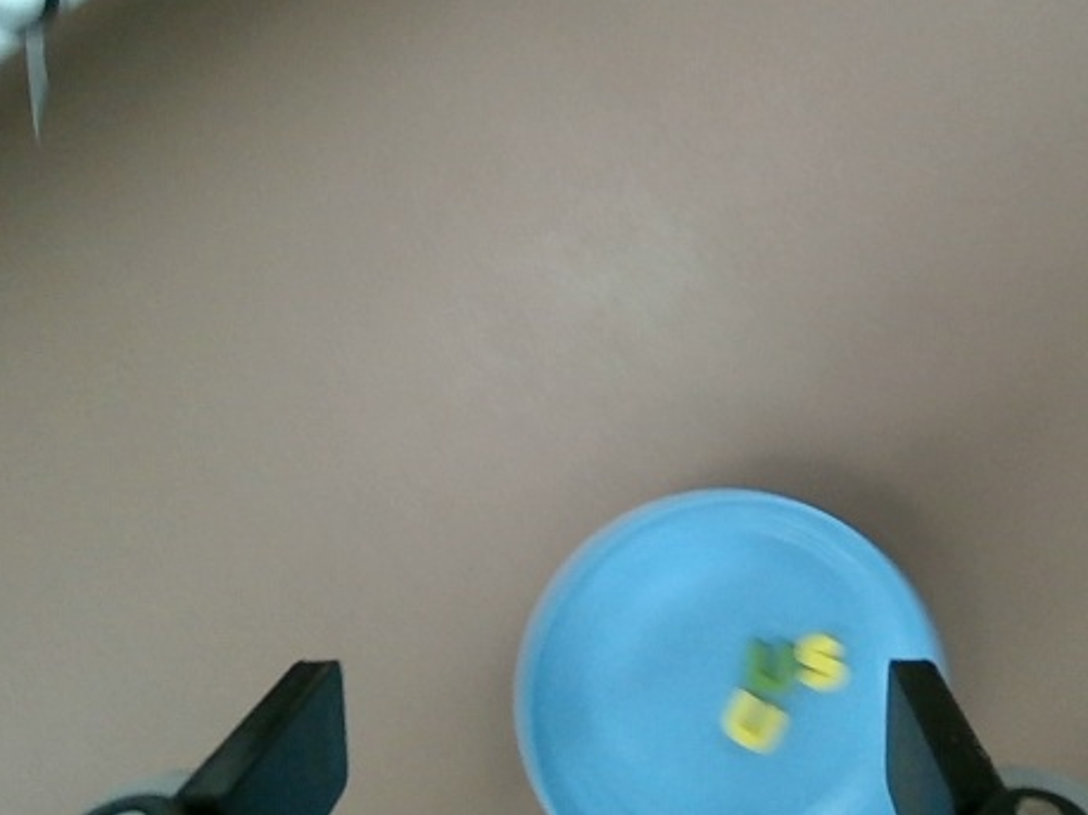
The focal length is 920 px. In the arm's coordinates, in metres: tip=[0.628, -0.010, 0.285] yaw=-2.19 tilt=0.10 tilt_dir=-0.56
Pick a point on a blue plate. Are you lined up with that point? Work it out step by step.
Blue plate: pixel (709, 647)
Where the gripper would land: (662, 467)
Error right in the image ≈ 0.021 m
Error up in the image ≈ -0.087 m
Image right, in the arm's axes = (cos(yaw), sin(yaw)) = (cos(-2.19), sin(-2.19)) = (-0.580, -0.814)
Image up, in the arm's axes = (-sin(yaw), cos(yaw)) = (0.814, -0.580)
Move = error right × image right + error up × image up = 0.021 × (-0.580, -0.814) + (-0.087) × (0.814, -0.580) = (-0.083, 0.033) m
Target = tip + move = (0.628, -0.010) + (-0.083, 0.033) = (0.545, 0.023) m
Length of the move = √((-0.083)² + 0.033²) = 0.089 m
Lined up (within 0.02 m)? 0.089 ≥ 0.02, so no
